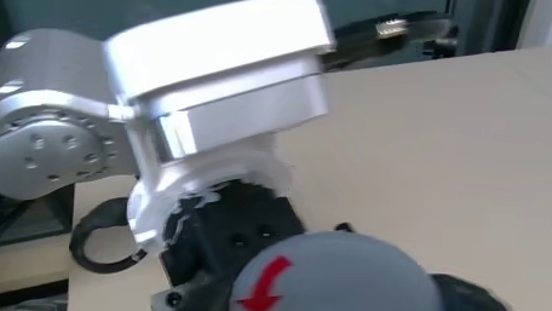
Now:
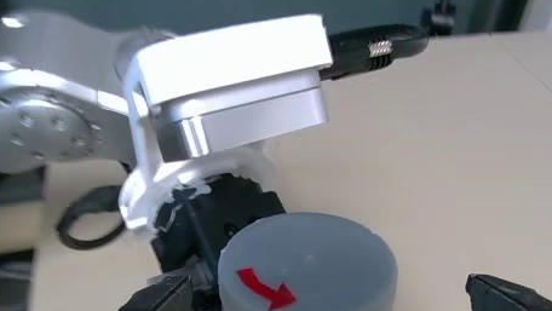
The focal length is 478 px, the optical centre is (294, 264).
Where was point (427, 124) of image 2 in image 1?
[441, 140]
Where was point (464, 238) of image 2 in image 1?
[490, 250]
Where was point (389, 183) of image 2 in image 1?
[409, 199]
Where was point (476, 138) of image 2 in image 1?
[491, 151]
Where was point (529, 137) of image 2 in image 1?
[544, 147]
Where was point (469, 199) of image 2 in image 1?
[490, 211]
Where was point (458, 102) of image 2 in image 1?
[469, 117]
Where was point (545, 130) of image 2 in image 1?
out of view
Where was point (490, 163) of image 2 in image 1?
[508, 175]
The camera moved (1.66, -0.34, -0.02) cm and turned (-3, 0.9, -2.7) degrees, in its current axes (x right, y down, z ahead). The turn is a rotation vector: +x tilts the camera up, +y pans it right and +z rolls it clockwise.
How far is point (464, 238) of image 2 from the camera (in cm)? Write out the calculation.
In image 1: (490, 250)
Lens distortion: small
With the camera's turn undone = (490, 250) rotated by (3, -0.9, 2.7) degrees = (483, 234)
Shift in x = 483 - 464 = 19 px
Pixels from centre = 483 - 294 = 189 px
Depth = (focal length · move right - pixels from centre · move ahead) / shift = (478 · 1.66 - 189 · (-0.02)) / 19 = (793.48 - (-3.78)) / 19 = 797.26 / 19 = 42.0 cm
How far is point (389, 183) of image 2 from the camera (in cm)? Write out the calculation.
In image 1: (409, 199)
Lens distortion: small
With the camera's turn undone = (409, 199) rotated by (3, -0.9, 2.7) degrees = (406, 179)
Shift in x = 406 - 389 = 17 px
Pixels from centre = 406 - 294 = 112 px
Depth = (focal length · move right - pixels from centre · move ahead) / shift = (478 · 1.66 - 112 · (-0.02)) / 17 = (793.48 - (-2.24)) / 17 = 795.72 / 17 = 46.8 cm
